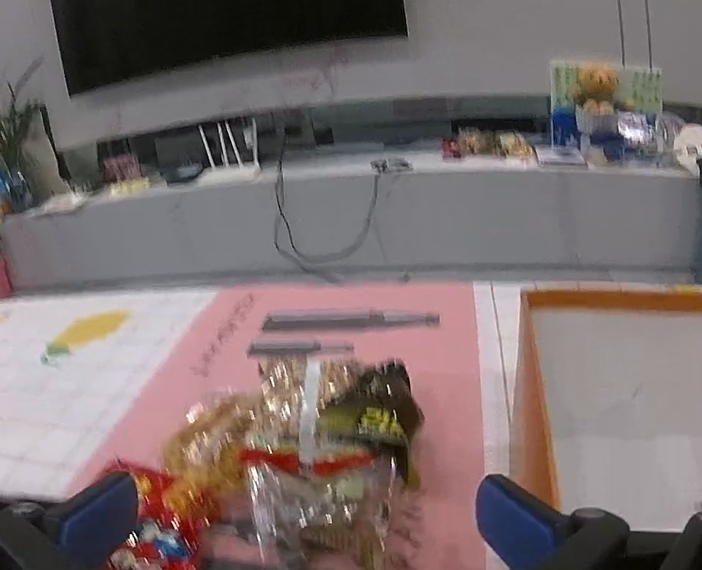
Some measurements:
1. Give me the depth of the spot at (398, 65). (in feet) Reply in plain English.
5.3 ft.
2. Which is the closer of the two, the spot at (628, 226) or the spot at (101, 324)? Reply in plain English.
Pretty sure it's the spot at (101, 324).
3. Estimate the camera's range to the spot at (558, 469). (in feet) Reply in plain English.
Roughly 1.0 ft.
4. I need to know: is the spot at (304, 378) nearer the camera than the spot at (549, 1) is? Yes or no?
Yes.
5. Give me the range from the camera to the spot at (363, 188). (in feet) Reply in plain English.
The depth is 5.0 ft.
